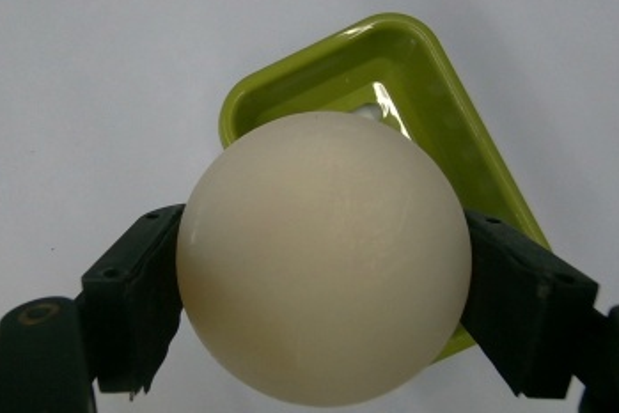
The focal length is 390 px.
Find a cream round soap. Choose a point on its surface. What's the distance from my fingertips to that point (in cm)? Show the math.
Where the fingertips would meet: pixel (308, 222), depth ≈ 11.2 cm
Cream round soap: pixel (323, 250), depth ≈ 7.5 cm
Ahead = object depth − fingertip depth = 7.5 − 11.2 = -3.7 cm
Right of the fingertips ≈ 0.0 cm
Down from the fingertips ≈ 0.3 cm
Distance = √(ahead² + right² + down²) = √((-3.7)² + 0.0² + 0.3²) = 3.7 cm
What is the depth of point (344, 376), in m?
0.076
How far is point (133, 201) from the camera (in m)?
0.191
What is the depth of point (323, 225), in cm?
7.5
